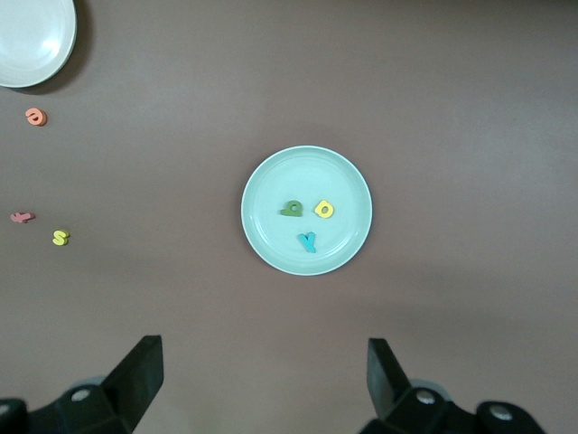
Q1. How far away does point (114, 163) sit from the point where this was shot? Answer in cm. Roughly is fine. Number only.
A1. 56

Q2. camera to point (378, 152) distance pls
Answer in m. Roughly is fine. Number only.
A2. 0.54

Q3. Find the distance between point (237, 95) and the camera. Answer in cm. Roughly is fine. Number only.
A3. 53

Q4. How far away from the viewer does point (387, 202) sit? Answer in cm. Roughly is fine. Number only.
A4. 55

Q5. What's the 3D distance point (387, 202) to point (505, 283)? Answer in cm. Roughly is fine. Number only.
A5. 23

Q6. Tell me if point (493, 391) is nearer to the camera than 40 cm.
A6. no

